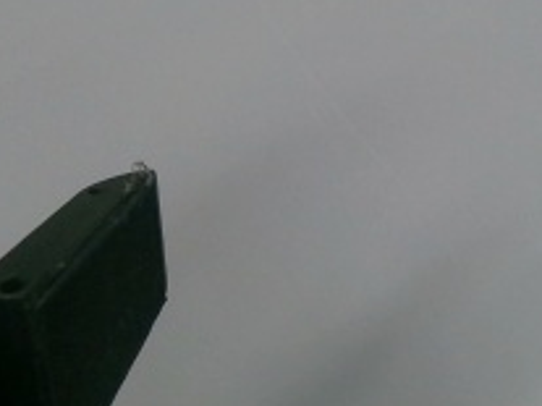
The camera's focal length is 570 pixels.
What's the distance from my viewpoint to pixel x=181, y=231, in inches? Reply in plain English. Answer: Pixel x=181, y=231 sits 7.5 inches from the camera.
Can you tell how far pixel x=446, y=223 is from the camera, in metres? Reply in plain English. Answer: Pixel x=446, y=223 appears at a camera distance of 0.175 metres.
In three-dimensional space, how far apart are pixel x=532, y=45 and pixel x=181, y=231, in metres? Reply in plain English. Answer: The 3D distance between pixel x=532, y=45 and pixel x=181, y=231 comes to 0.151 metres.
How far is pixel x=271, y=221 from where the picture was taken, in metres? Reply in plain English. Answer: Seen from the camera, pixel x=271, y=221 lies at a depth of 0.186 metres.
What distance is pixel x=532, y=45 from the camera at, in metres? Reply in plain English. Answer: Measured from the camera, pixel x=532, y=45 is 0.211 metres away.
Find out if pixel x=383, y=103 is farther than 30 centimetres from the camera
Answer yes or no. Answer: no
